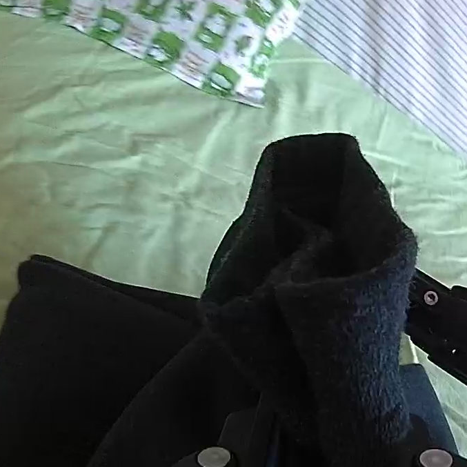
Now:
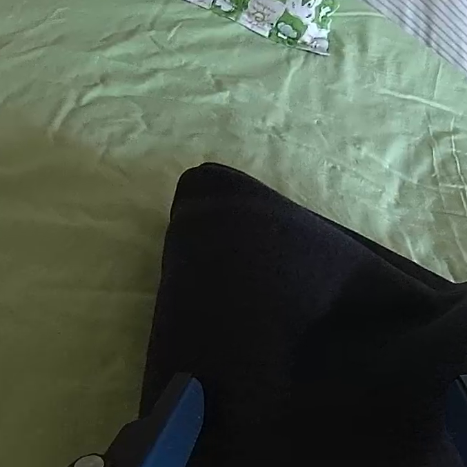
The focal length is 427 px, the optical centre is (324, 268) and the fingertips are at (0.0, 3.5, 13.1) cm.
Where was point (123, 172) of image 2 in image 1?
[19, 247]
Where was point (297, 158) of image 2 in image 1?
[202, 227]
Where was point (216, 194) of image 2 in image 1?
[48, 287]
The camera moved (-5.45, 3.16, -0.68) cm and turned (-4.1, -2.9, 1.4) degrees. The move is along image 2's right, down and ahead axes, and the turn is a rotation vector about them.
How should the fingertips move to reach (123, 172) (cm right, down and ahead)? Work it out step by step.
Same point in image 1: (19, 247)
Lens distortion: too large to triangulate
Depth ≈ 21.8 cm
Right of the camera ≈ -11.4 cm
Down from the camera ≈ -5.4 cm
From the fingertips = (right, down, depth) - fingertips = (-11.4, -5.4, 21.8) - (0.0, 3.5, 13.1) = (-11.4, -8.9, 8.7) cm
Would closing now pinch that exact spot? no
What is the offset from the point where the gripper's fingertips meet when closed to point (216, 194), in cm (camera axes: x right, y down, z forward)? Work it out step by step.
Same point in image 1: (48, 287)
Lens distortion: too large to triangulate
Depth ≈ 17.5 cm
Right of the camera = (x - centre x) × depth / focal length = (216 - 324) × 17.5 / 427 = -4.4 cm
Down from the camera = (y - centre y) × depth / focal length = (194 - 268) × 17.5 / 427 = -3.0 cm
From the fingertips = (right, down, depth) - fingertips = (-4.4, -3.0, 17.5) - (0.0, 3.5, 13.1) = (-4.4, -6.5, 4.4) cm
Would closing now pinch that exact spot? no
